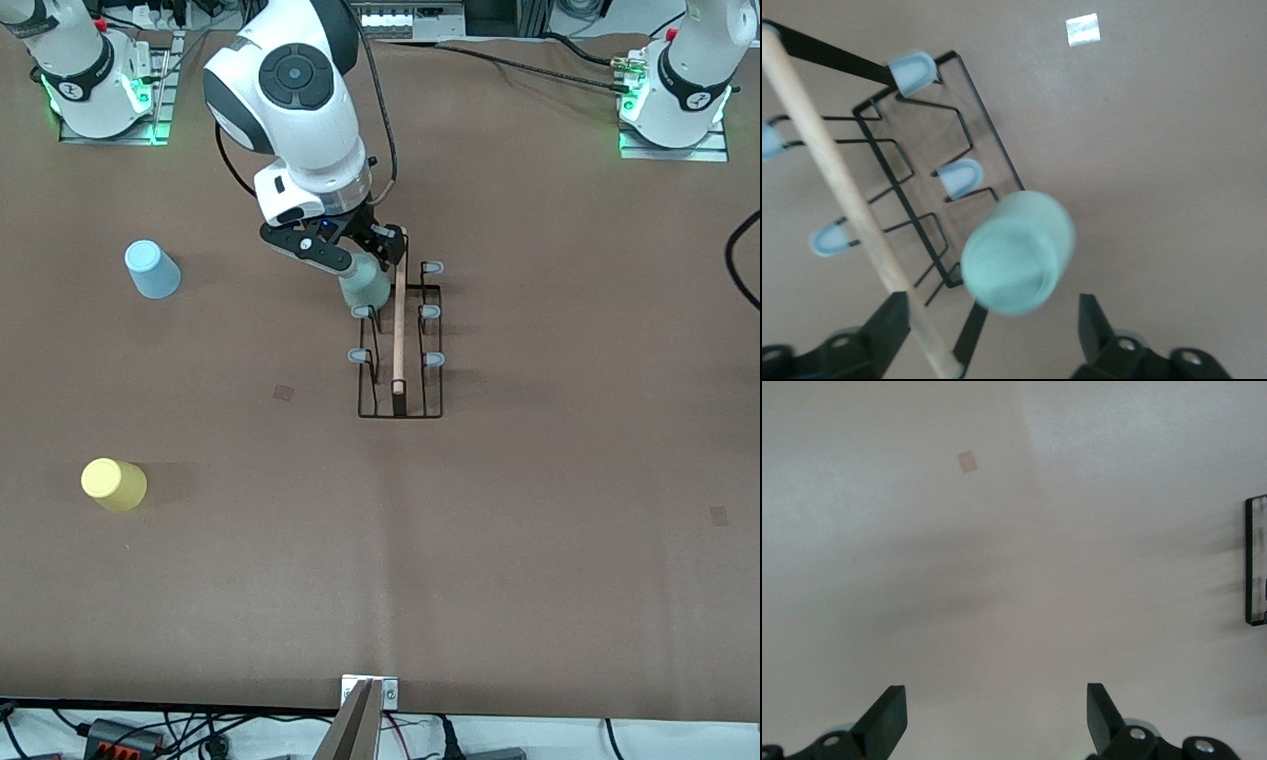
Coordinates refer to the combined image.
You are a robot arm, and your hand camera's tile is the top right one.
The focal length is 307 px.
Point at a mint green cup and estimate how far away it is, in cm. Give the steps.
Position in the image: (1016, 253)
Opposite edges: (982, 222), (1057, 285)
Size in pixels = √((1057 - 982)² + (285 - 222)²) = 98 px
True size ≈ 5.9 cm
Distance = focal length · true size / size in pixels = 307 · 5.9 / 98 = 18.5 cm
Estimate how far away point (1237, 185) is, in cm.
30.6
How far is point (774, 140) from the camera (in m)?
0.19
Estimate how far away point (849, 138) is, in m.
0.34
